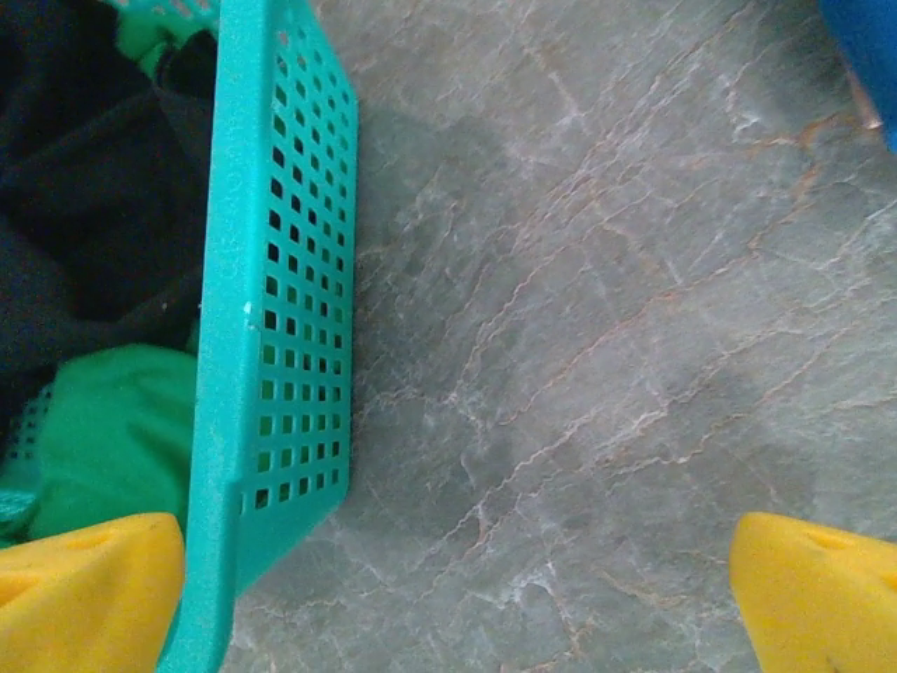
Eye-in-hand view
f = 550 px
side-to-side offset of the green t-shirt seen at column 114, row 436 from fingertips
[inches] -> left 4.9
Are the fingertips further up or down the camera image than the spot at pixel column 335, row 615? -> up
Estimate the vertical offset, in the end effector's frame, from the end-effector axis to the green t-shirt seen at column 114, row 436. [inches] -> down 1.9
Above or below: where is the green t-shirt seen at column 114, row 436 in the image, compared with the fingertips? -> above
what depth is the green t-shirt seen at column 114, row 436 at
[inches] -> 7.7
